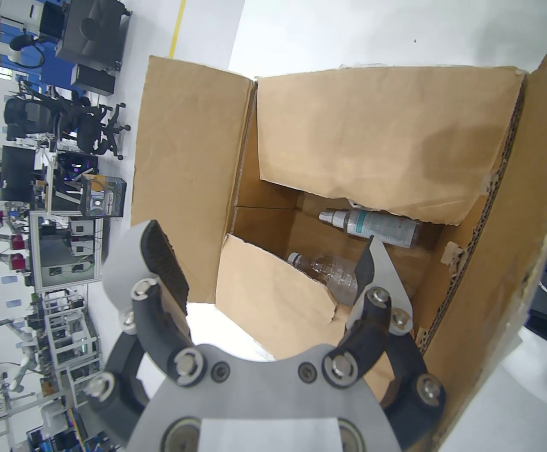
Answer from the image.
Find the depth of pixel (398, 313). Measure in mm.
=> It's roughly 80 mm from the lens.
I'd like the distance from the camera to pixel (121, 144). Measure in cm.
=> Maybe 248.5 cm.
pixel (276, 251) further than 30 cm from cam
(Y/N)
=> Y
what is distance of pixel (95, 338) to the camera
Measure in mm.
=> The depth is 3409 mm.
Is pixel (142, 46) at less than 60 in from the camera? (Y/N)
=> N
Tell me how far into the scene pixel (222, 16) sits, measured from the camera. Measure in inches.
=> Roughly 53.6 in from the viewpoint.
